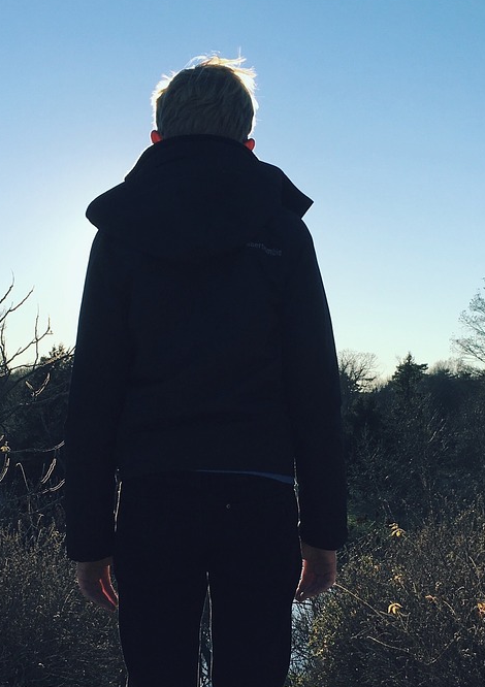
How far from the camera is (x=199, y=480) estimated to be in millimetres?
1819

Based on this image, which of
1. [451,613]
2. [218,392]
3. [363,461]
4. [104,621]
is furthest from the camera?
[363,461]

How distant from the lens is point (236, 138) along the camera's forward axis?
6.50 ft

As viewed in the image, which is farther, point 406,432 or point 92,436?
point 406,432

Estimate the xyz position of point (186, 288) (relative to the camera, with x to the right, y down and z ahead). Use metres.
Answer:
(-0.10, -0.10, 1.86)

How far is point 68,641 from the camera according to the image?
9878 millimetres

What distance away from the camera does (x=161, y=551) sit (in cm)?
182

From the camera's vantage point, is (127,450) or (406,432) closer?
(127,450)

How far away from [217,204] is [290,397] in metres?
0.36

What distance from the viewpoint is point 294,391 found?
1883 millimetres

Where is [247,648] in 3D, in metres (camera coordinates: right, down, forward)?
(0.01, 0.53, 1.85)

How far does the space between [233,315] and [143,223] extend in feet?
0.73

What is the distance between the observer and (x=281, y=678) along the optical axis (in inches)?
74.0

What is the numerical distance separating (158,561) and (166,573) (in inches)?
1.0

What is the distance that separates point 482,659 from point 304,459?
6.65m

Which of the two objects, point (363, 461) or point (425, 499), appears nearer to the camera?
point (425, 499)

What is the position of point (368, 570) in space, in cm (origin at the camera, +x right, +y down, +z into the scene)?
(150, 270, 1262)

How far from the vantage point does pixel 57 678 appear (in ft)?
31.3

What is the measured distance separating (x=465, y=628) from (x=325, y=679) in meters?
4.05

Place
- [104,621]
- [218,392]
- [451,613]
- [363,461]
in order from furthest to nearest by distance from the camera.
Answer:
[363,461] > [104,621] > [451,613] > [218,392]

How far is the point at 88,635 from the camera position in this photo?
34.9ft

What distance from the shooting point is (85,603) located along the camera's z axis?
10879 millimetres

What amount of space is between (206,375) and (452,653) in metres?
6.97
